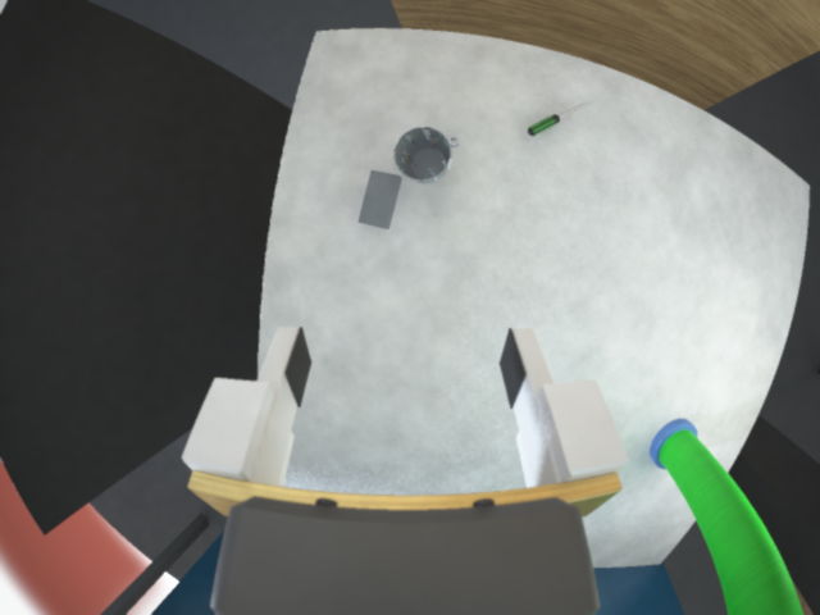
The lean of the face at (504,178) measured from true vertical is 90°.
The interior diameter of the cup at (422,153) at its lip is 6.1 centimeters.
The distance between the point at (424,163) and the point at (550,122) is 16.9 centimeters.
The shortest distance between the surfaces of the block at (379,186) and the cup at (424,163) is 1.1 centimeters.
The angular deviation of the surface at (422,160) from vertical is 89°.
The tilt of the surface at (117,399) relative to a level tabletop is 90°.
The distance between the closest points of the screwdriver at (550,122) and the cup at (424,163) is 10.6 centimeters.
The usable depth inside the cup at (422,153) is 5.4 centimeters.
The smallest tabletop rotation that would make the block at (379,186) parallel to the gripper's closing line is 76°.
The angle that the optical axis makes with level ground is 75°.
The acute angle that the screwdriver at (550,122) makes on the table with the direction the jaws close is 33°.
